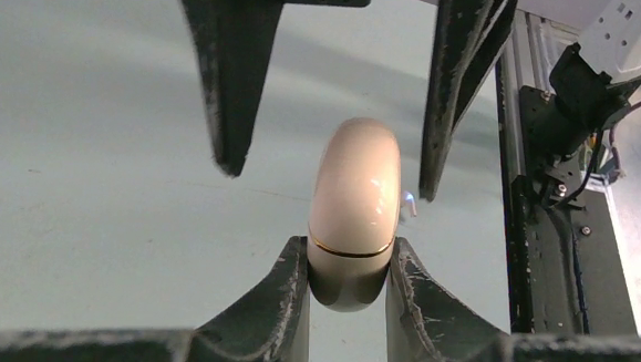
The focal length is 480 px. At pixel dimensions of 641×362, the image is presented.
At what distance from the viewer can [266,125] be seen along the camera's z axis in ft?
1.756

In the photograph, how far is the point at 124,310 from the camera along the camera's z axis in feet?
1.288

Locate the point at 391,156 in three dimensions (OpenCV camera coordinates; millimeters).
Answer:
(19, -6, 124)

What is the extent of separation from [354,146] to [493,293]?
395mm

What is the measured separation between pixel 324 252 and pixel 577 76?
48.9cm

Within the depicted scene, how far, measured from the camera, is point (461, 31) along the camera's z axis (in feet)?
0.418

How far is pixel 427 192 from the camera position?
0.146 metres

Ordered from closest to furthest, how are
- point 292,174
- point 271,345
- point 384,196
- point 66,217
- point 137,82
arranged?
1. point 271,345
2. point 384,196
3. point 66,217
4. point 292,174
5. point 137,82

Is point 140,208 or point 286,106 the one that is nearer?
point 140,208

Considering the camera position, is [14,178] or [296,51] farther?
[296,51]

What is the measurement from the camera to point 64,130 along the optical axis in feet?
1.589

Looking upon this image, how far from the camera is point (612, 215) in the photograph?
0.549 m

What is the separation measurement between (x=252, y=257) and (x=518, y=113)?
0.412 meters

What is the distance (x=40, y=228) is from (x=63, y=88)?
0.549ft

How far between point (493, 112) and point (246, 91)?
1.727 ft

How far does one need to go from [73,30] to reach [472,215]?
49.7 centimetres

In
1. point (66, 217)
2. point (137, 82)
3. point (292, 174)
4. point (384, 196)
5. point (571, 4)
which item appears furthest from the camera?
point (571, 4)

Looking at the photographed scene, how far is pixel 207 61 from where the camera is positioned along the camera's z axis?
152 mm

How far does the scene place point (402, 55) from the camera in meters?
0.657

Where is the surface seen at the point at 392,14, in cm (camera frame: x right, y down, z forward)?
(10.9, -24.9, 71.1)

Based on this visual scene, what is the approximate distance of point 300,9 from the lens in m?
0.672

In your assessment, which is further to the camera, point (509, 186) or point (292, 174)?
point (509, 186)

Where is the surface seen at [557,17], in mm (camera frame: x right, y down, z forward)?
(407, -282, 787)
